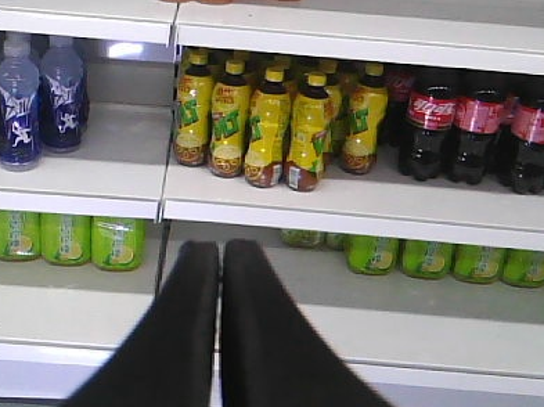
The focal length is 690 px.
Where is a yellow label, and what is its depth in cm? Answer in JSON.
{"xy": [310, 112], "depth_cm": 109.7}
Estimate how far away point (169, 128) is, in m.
1.344
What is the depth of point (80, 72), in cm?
120.2
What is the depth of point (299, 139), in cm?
112.1
